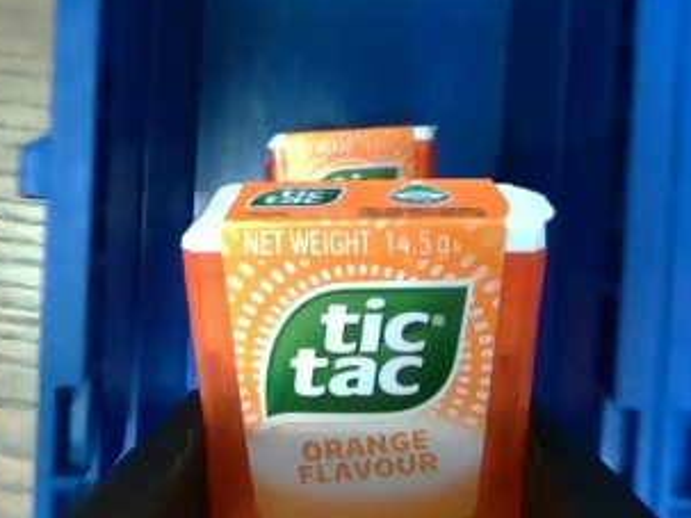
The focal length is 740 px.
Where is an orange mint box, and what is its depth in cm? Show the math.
Pixel: (363, 279)
Endpoints: (201, 377), (530, 377)
Apparent span = 530 - 201 = 329 px
Actual span: about 3.4 cm
Distance from the camera = focal length * actual span / apparent span = 740 * 3.4 / 329 = 7.6 cm
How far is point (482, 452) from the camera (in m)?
0.08
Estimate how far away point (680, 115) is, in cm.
11.3
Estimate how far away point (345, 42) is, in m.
0.19
